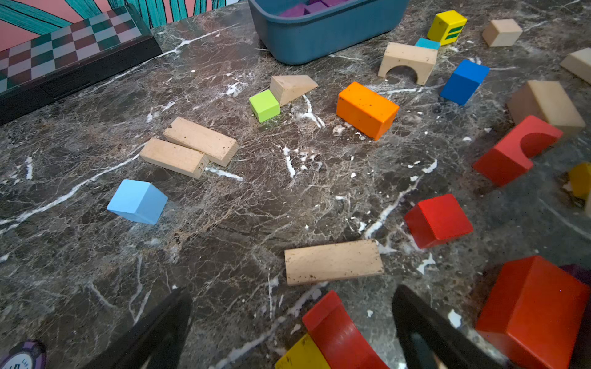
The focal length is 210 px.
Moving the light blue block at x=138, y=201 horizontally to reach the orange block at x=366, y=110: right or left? right
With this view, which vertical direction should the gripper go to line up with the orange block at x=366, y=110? up
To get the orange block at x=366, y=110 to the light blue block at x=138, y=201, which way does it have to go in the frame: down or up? down
